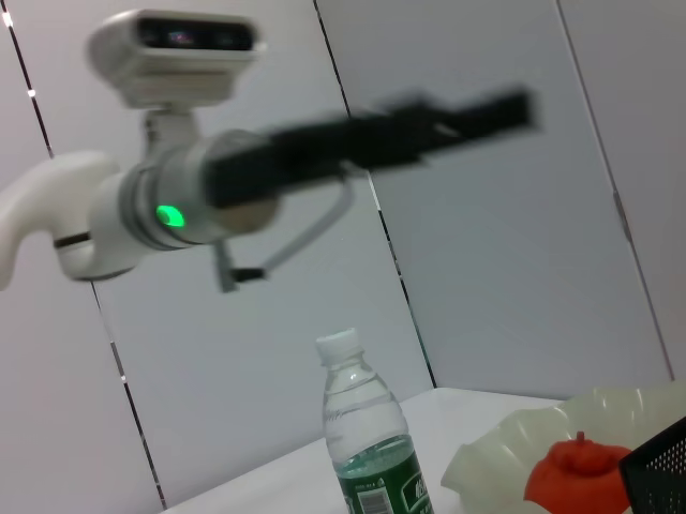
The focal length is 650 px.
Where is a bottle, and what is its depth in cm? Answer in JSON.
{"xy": [364, 451], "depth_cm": 45.4}
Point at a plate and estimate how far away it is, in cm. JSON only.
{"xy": [504, 455], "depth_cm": 51.9}
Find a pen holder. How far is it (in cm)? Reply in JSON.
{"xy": [661, 475], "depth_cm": 26.5}
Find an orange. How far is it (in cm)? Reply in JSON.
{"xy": [577, 475], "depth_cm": 41.7}
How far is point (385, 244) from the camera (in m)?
0.97
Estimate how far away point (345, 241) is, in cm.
94.4
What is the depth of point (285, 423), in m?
0.89
